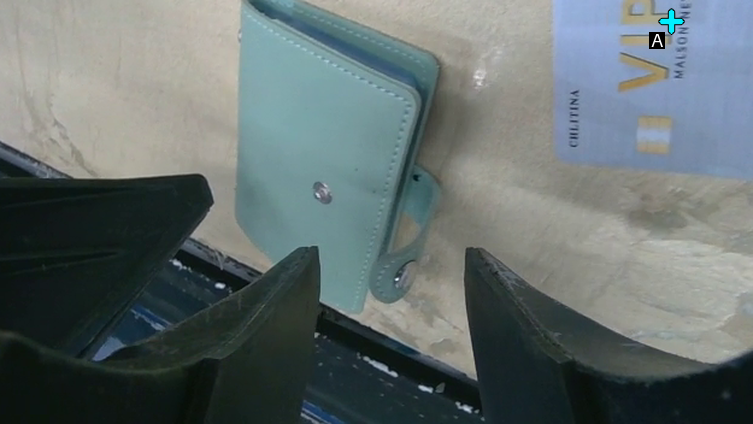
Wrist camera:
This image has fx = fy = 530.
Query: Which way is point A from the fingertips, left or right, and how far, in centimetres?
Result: Right: 7.1 cm
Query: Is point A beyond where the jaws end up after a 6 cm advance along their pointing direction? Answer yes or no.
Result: No
